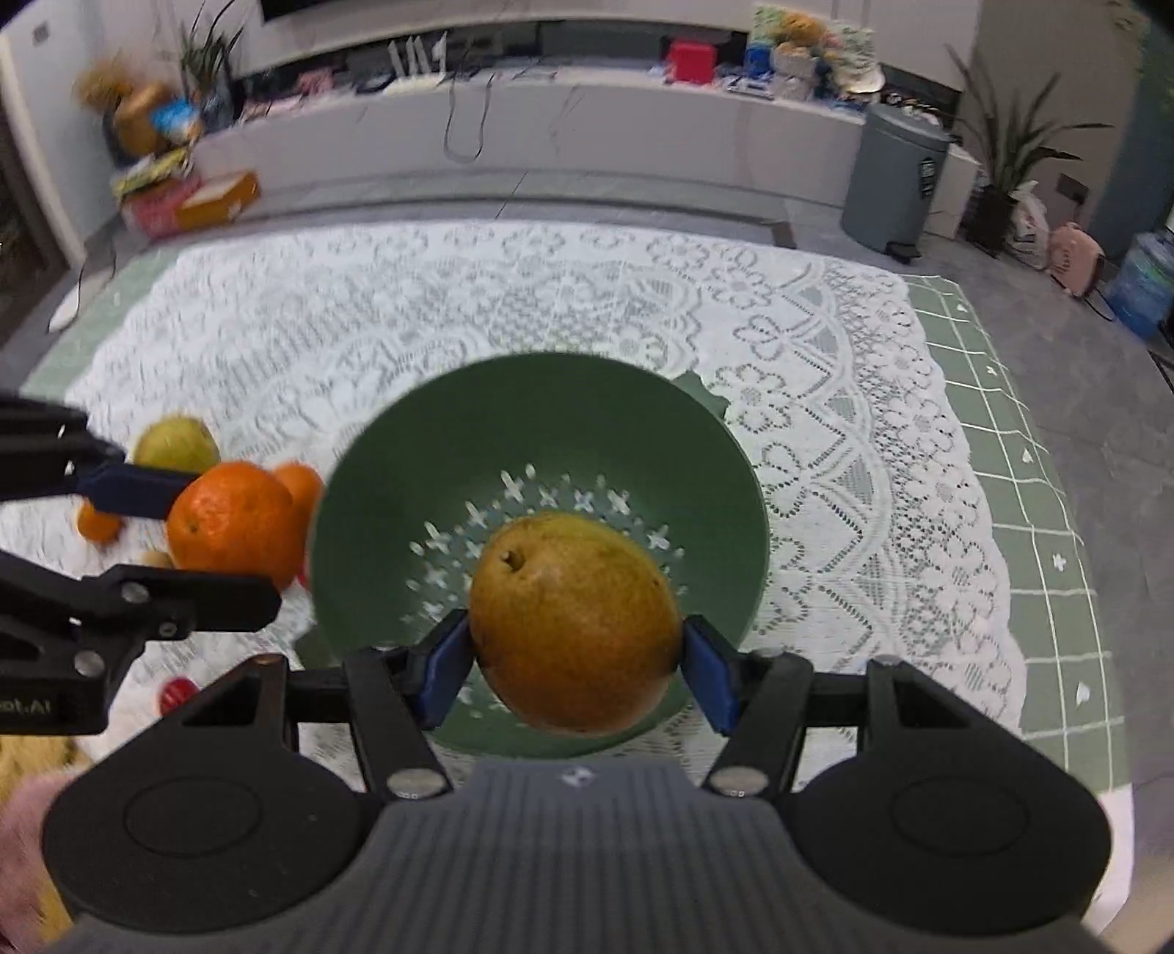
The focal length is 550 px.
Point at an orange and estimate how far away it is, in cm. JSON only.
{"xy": [232, 525], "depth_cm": 13.3}
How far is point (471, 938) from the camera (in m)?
0.033
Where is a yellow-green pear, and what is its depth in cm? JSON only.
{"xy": [178, 445], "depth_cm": 29.6}
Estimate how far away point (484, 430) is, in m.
0.299
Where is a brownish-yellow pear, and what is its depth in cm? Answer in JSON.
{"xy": [574, 622], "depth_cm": 12.0}
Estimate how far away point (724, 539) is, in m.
0.250
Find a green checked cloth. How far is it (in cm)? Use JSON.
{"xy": [1028, 470], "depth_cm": 33.3}
